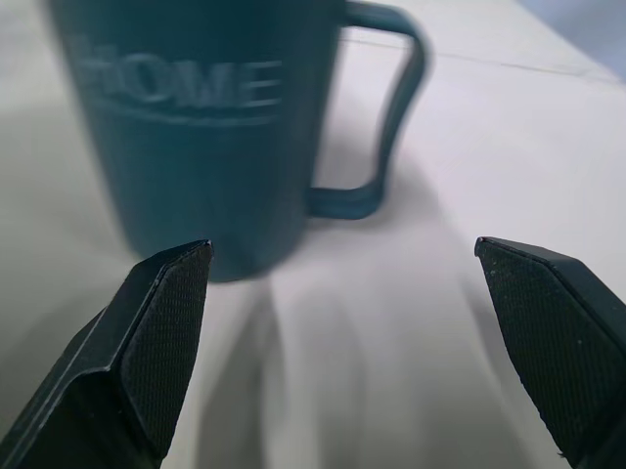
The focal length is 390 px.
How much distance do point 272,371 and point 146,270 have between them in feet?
0.192

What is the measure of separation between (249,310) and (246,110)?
2.73 inches

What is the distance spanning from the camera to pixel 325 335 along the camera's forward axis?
12.8cm

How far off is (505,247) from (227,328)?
0.276ft

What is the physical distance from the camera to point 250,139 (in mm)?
92

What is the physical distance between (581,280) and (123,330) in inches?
3.14

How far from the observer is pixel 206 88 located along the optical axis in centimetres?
7.9

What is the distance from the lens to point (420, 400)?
0.383ft

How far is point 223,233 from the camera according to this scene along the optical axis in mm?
114

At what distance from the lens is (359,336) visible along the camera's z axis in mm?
129

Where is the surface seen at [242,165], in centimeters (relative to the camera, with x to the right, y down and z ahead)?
(-1.7, -1.7, 9.7)

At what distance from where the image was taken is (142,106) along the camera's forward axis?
0.082 m

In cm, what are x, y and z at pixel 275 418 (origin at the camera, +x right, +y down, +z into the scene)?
(-0.9, 5.2, 10.8)

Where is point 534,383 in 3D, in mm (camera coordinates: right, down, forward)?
(45, 30, 76)

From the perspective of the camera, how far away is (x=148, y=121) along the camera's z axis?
0.279 feet

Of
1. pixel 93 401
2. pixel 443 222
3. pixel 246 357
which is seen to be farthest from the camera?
pixel 443 222

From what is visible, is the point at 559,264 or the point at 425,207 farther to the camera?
the point at 425,207

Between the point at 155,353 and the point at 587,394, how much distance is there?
0.073 m

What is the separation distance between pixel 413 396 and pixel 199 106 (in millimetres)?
101

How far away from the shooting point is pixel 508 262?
8.7 cm

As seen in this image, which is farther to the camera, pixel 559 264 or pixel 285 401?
pixel 285 401

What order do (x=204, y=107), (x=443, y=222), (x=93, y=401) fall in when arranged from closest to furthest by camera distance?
(x=93, y=401) → (x=204, y=107) → (x=443, y=222)
